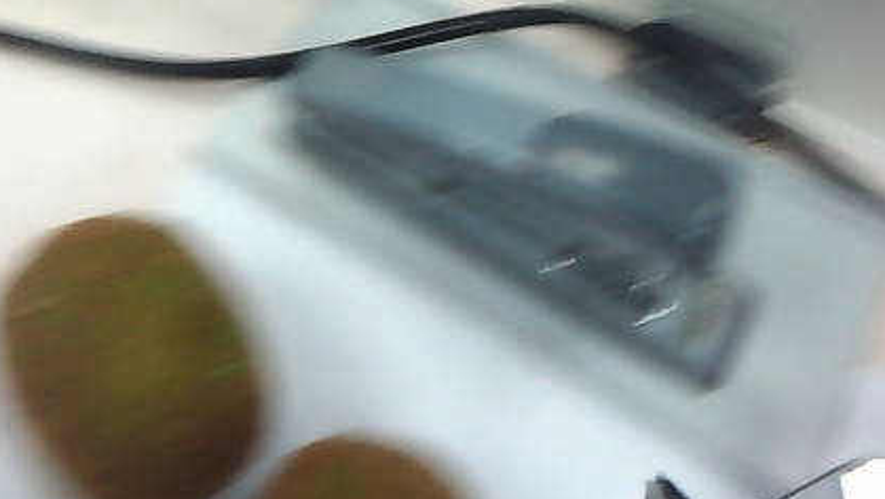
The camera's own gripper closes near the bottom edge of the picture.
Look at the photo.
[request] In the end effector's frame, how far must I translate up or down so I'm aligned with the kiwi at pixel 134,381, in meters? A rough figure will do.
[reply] It's 0.07 meters down.
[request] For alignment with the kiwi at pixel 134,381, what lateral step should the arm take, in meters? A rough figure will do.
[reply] 0.04 meters to the left or so.
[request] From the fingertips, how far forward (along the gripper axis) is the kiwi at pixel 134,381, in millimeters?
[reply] The kiwi at pixel 134,381 is 80 millimeters ahead.
